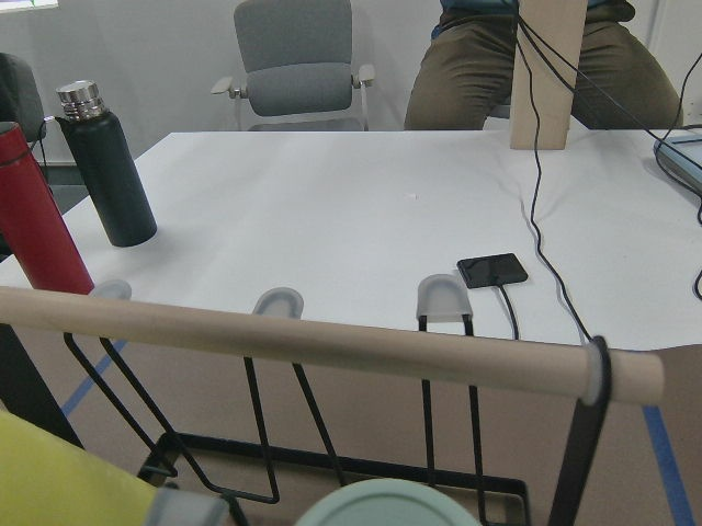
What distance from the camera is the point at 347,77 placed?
6.387 ft

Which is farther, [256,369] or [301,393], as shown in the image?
[256,369]

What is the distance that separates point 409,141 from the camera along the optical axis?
38.83 inches

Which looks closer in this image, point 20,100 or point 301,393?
point 301,393

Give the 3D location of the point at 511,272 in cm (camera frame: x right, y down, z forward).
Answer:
(19.4, 0.9, 61.5)

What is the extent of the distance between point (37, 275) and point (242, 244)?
0.26 m

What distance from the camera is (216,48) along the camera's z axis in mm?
2214

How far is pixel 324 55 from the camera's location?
6.410ft

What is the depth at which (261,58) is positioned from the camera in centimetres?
195.3

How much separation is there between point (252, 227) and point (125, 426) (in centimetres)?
44.9

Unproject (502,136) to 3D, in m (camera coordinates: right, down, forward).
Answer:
(0.288, -0.244, 0.965)

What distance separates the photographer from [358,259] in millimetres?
679

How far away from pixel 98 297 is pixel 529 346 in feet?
0.49

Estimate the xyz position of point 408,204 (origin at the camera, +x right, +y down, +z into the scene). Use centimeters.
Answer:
(8.9, -9.4, 78.8)

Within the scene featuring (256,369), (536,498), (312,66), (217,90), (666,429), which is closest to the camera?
(536,498)

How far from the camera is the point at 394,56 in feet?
6.87

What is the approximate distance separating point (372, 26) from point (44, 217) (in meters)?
1.77

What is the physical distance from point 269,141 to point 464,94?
42.8 centimetres

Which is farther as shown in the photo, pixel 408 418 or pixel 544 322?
pixel 544 322

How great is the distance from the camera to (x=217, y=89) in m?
1.84

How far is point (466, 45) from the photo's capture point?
1132 mm

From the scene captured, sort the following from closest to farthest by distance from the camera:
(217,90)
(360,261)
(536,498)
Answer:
(536,498) → (360,261) → (217,90)

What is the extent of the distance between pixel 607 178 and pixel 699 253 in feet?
0.70
